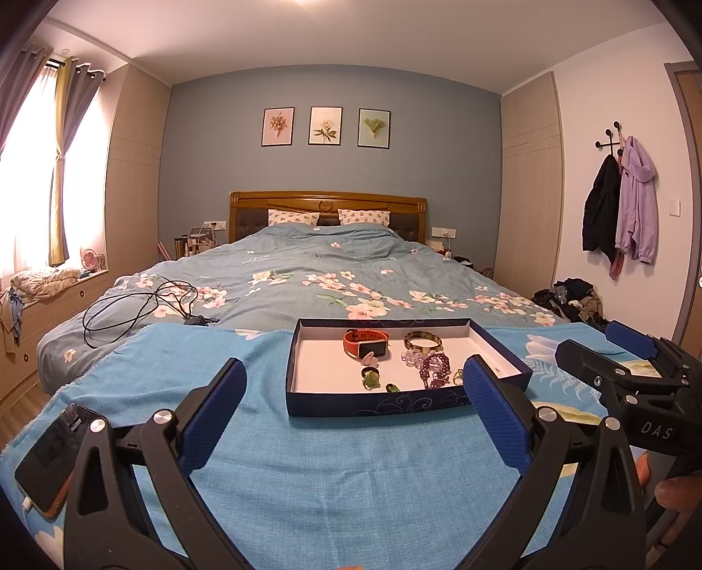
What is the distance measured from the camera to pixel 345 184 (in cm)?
233.3

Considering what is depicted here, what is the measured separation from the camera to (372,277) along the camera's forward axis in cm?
113.8

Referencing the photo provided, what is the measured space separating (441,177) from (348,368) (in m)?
2.451

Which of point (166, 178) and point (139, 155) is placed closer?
point (139, 155)

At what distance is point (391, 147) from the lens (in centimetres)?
226.2

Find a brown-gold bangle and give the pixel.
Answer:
[421,341]

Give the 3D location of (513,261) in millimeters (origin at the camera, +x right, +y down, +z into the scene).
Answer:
(1524, -207, 2271)

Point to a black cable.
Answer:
(140,308)

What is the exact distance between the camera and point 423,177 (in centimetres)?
235.0

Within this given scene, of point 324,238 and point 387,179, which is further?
point 387,179

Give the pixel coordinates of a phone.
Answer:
(52,461)

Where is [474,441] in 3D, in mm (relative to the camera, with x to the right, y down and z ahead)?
(118, 156, 213)

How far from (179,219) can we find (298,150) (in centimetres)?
139.8

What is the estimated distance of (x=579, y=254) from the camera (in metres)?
1.415

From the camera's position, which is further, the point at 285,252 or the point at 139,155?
the point at 139,155

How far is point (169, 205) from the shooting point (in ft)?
7.388

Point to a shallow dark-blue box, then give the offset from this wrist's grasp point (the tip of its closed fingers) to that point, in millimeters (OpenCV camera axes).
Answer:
(372, 404), offset (18, 87, 120)

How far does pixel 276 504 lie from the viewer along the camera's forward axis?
0.141 meters

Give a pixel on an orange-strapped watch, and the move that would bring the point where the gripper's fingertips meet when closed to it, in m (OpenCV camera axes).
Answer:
(365, 343), offset (0.016, 0.048, 0.230)

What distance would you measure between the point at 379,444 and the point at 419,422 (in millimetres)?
53

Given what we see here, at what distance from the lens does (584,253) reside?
1.367 meters

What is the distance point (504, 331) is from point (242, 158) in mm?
2544
